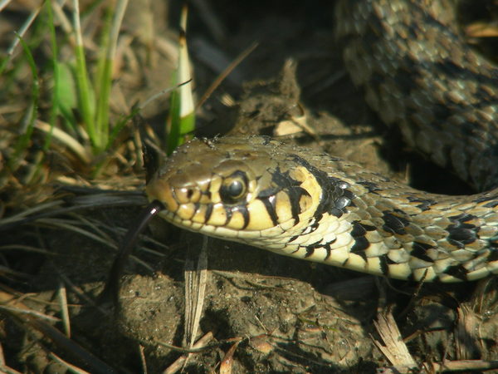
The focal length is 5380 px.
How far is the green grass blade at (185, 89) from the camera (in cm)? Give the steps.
Edges: (185, 6), (170, 152)
Actual span ~ 3.4 cm
Span in the image = sqrt((185 - 170)**2 + (152 - 6)**2) = 147 px
Distance = focal length * actual span / span in the image = 5380 * 3.4 / 147 = 124.4 cm
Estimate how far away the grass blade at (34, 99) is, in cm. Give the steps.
Edges: (21, 36), (12, 170)
Actual span ~ 3.1 cm
Span in the image = sqrt((21 - 12)**2 + (170 - 36)**2) = 134 px
Distance = focal length * actual span / span in the image = 5380 * 3.1 / 134 = 124.5 cm
